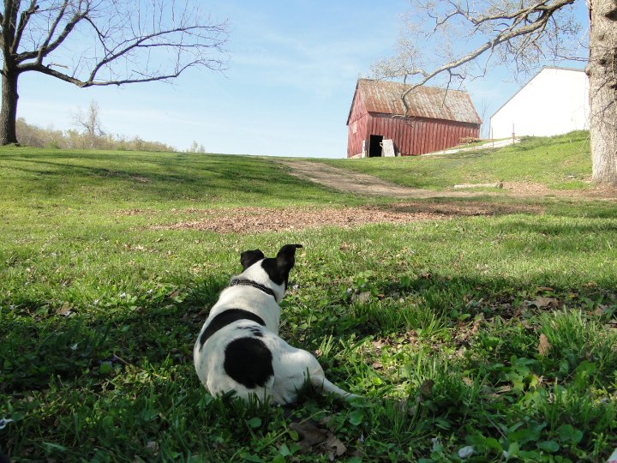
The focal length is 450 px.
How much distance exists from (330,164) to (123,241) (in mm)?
27427

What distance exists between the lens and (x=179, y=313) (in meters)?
5.04

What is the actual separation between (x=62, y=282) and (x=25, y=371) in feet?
8.62

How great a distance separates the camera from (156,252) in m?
8.09

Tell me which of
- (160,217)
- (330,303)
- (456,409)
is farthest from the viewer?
(160,217)

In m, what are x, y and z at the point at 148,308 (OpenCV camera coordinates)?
(-1.85, 0.89, 5.15)

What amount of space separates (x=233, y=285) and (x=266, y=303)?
1.50 feet

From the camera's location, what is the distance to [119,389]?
344 cm

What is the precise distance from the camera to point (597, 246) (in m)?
6.59

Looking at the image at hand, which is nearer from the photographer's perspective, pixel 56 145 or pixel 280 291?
pixel 280 291

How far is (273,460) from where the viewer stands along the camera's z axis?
241cm

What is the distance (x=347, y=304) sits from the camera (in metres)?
5.04

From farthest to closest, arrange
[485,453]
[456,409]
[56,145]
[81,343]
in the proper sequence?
[56,145] → [81,343] → [456,409] → [485,453]

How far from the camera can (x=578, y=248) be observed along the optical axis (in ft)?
21.6

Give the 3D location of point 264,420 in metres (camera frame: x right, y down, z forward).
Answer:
(-0.28, 1.19, 2.81)

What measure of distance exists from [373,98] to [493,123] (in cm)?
1566

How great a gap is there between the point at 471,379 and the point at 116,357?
300cm

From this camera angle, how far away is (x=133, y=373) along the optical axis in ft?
12.3

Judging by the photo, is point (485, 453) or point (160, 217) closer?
point (485, 453)

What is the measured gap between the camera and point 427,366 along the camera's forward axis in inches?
131

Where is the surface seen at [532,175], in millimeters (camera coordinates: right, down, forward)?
(11914, -2984, 23672)

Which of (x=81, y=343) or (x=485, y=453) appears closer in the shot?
(x=485, y=453)

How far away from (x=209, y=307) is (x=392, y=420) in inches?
114
